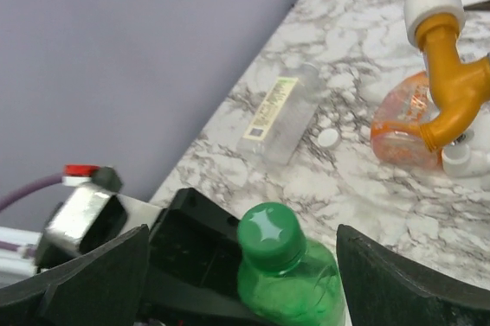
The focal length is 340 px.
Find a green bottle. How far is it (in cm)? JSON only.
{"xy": [308, 290], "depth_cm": 18.9}
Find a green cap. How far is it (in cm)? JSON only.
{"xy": [272, 239], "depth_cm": 15.1}
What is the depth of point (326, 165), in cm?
59.4
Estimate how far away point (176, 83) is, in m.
0.772
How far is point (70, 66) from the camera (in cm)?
61.9
